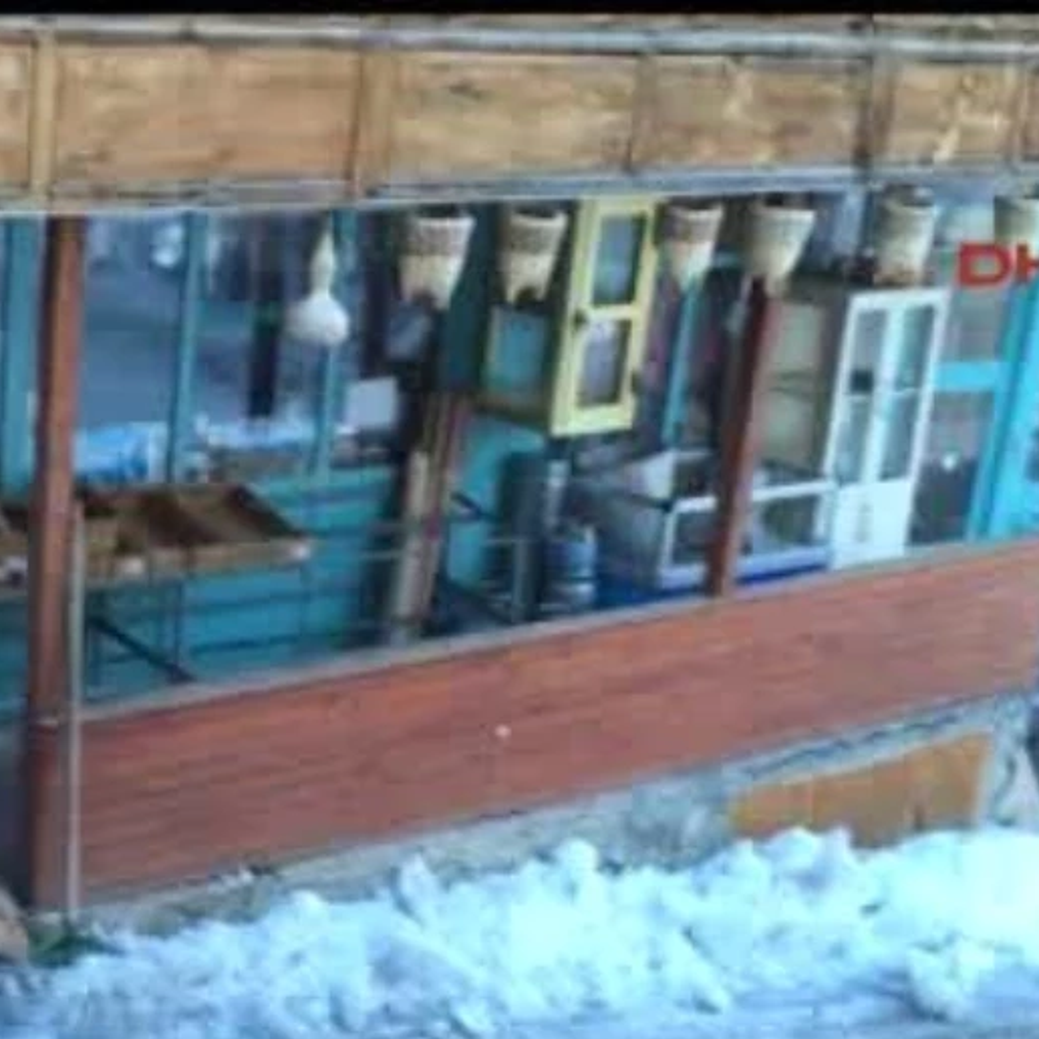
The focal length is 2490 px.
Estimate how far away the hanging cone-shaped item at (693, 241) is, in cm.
1066.4
